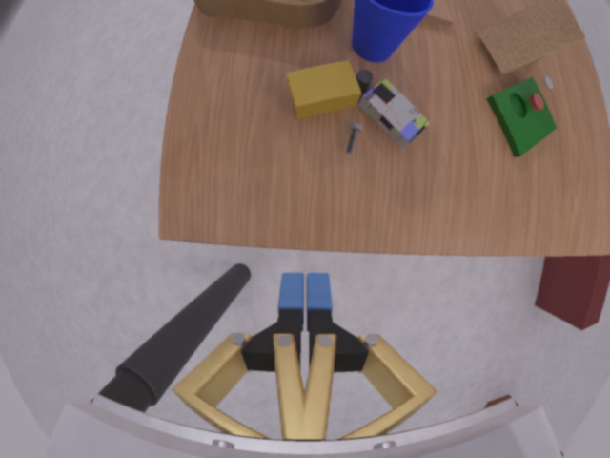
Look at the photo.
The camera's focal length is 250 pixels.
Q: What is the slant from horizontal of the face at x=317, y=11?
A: About 90 degrees.
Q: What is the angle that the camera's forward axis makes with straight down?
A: About 6 degrees.
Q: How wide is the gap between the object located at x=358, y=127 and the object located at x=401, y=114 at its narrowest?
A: About 19 millimeters.
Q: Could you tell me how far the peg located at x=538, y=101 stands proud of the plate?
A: About 12 millimeters.
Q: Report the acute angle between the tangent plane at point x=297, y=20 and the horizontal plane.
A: About 90 degrees.
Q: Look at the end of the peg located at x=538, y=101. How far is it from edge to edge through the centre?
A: About 24 millimeters.
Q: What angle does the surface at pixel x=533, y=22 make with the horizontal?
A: About 55 degrees.
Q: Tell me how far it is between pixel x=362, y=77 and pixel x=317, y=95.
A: About 55 millimeters.
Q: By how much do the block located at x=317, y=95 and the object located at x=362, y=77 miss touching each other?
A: About 5 millimeters.
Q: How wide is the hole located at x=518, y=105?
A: About 39 millimeters.
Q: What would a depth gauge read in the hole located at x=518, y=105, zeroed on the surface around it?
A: About 9 millimeters.
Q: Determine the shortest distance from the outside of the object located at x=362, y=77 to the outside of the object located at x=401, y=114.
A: About 6 millimeters.
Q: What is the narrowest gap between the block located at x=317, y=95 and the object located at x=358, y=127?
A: About 20 millimeters.
